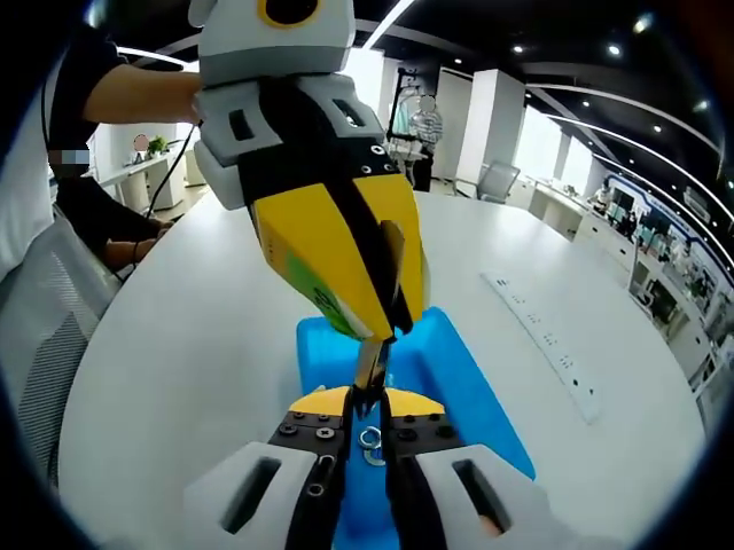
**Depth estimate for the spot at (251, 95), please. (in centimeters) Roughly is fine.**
roughly 7 cm

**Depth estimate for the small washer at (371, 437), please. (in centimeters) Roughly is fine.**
roughly 15 cm

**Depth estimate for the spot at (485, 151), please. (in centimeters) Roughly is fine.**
roughly 321 cm

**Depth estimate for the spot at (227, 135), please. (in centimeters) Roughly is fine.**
roughly 6 cm

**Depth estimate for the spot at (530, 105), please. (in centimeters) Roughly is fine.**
roughly 303 cm

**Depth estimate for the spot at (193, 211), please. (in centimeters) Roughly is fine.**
roughly 45 cm

